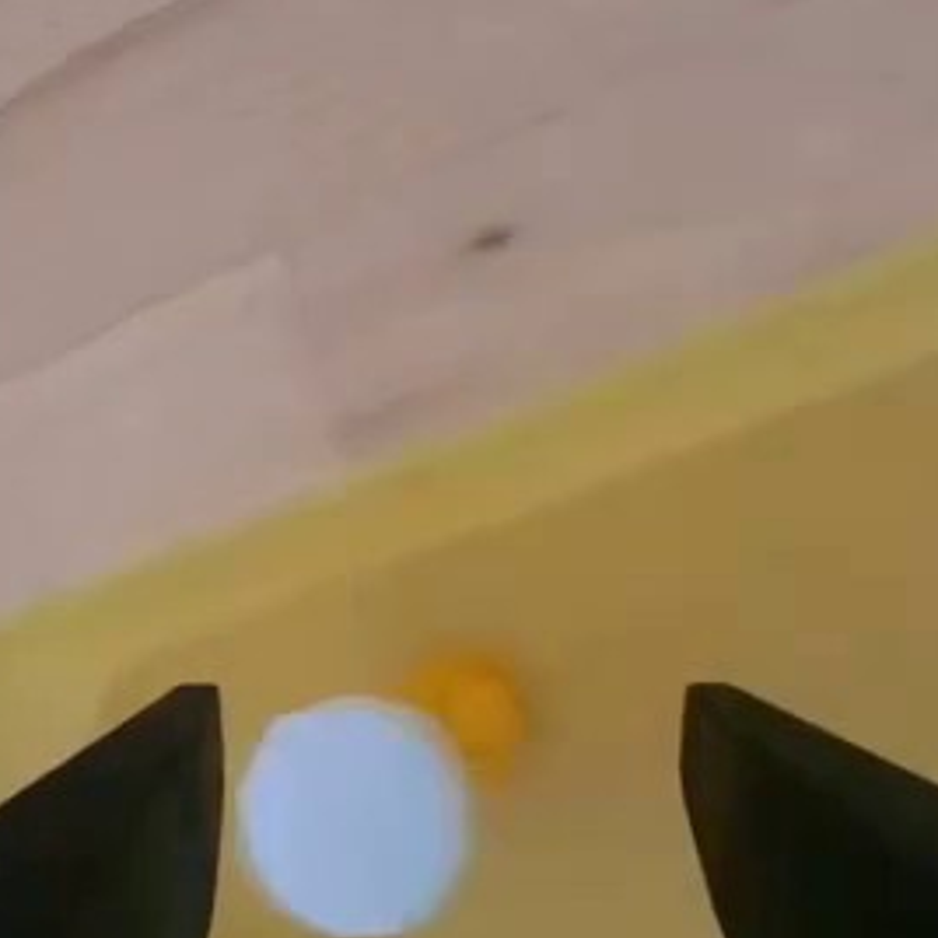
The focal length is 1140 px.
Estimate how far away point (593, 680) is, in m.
0.182
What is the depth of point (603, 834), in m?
0.183
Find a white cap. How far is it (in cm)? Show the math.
Location: (351, 792)
Endpoints: (353, 698), (353, 936)
Apparent span = 936 - 698 = 238 px
True span: about 2.7 cm
Distance from the camera = focal length * true span / apparent span = 1140 * 2.7 / 238 = 12.9 cm
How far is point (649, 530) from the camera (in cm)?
17.8
